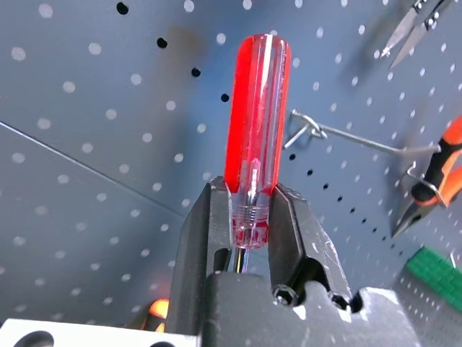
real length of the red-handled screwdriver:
8.1 cm.
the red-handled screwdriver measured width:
2.1 cm.
